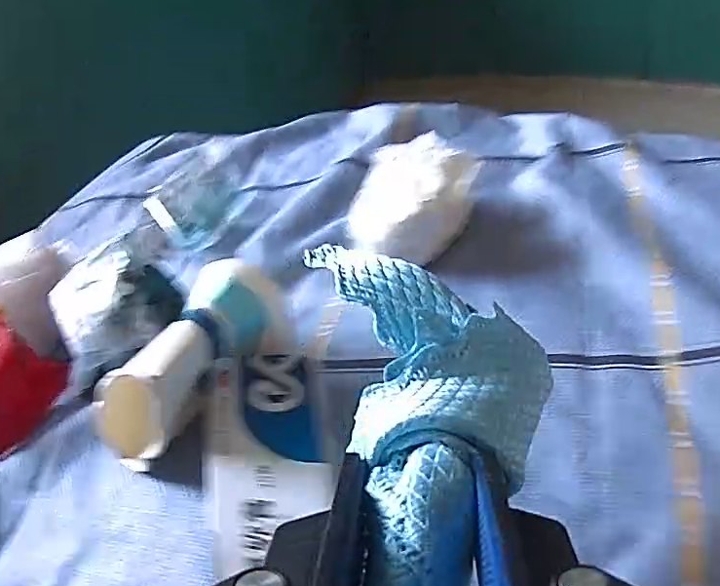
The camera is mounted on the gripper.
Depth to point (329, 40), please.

about 159 cm

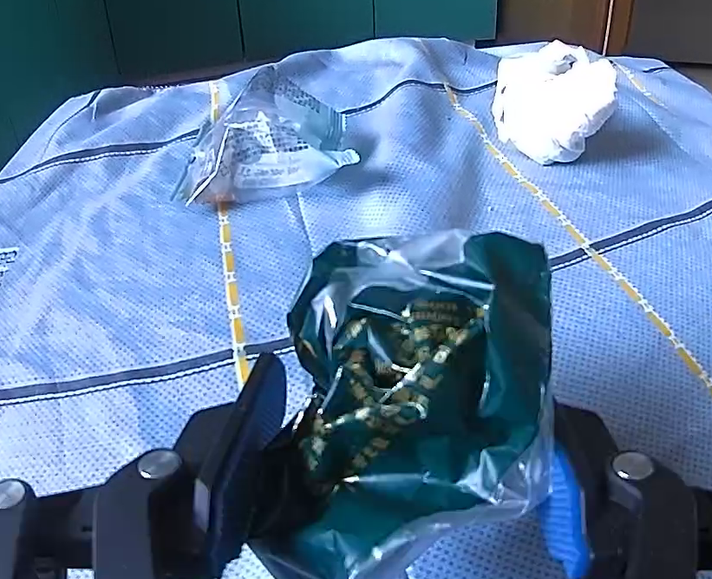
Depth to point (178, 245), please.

about 24 cm

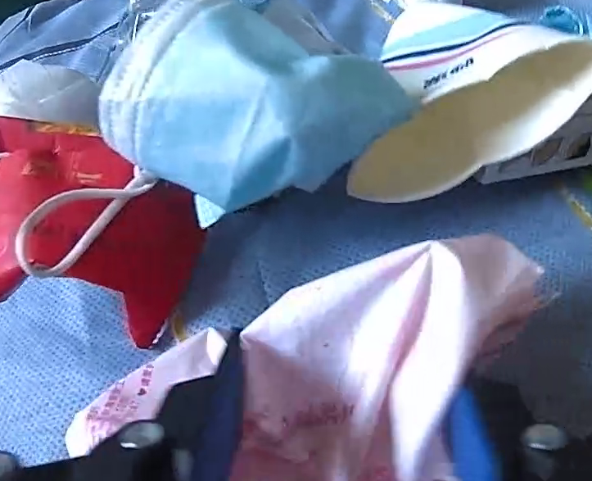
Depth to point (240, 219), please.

about 20 cm

